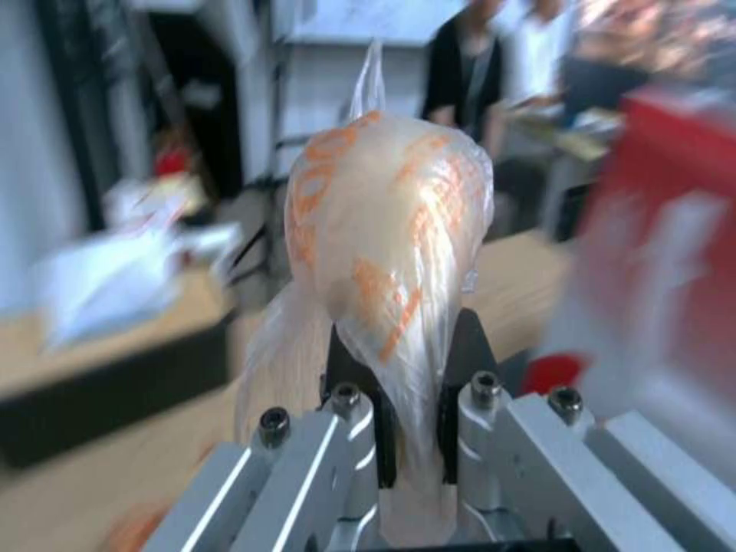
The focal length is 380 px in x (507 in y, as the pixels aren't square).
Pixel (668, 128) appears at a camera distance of 0.269 metres.
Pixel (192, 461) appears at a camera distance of 0.411 metres.
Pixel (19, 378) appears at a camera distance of 0.355 metres.
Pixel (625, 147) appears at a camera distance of 0.294 metres.
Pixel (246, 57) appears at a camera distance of 2.119 metres.
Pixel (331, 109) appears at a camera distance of 2.675 metres.
